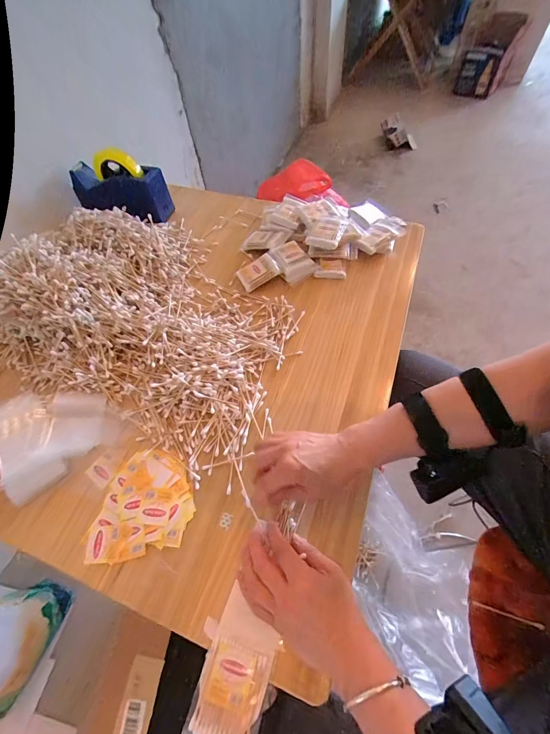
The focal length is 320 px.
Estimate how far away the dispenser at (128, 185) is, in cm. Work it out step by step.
Endpoints: (69, 174), (171, 195)
Actual span: about 23.4 cm
Apparent span = sqrt((171 - 69)^2 + (195 - 174)^2) = 104 px
Distance = focal length * actual span / apparent span = 320 * 23.4 / 104 = 72.0 cm
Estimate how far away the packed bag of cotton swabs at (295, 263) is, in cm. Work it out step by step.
Endpoints: (283, 244), (304, 280)
Actual span: about 8.2 cm
Apparent span = sqrt((304 - 283)^2 + (280 - 244)^2) = 42 px
Distance = focal length * actual span / apparent span = 320 * 8.2 / 42 = 62.5 cm
